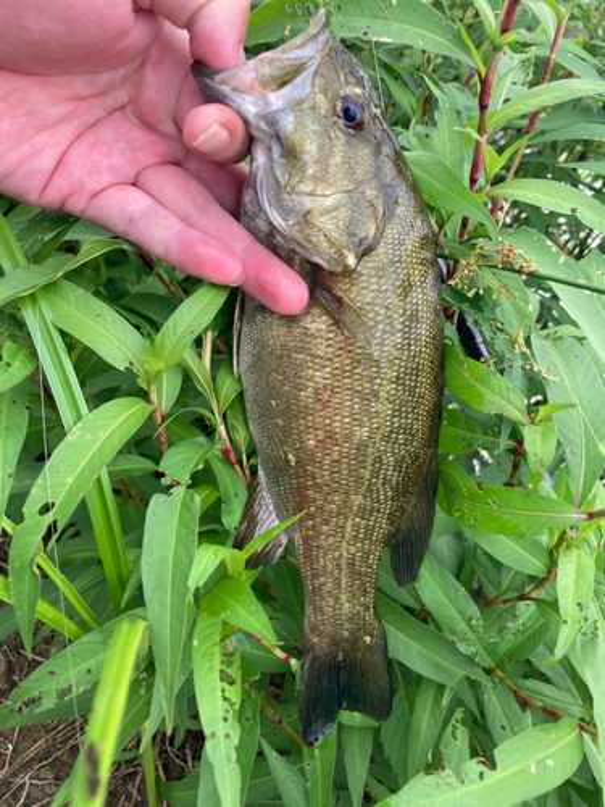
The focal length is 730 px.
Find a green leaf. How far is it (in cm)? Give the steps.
Position in the image: (66, 493)
Endpoints: (21, 635), (118, 399)
Span in the image = √((118 - 21)² + (635 - 399)²) = 255 px
True span ≈ 10.9 cm
Distance from the camera = focal length · true span / span in the image = 730 · 10.9 / 255 = 31.2 cm
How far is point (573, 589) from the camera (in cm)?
32.4
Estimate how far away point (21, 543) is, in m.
0.309
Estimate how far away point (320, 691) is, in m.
0.373
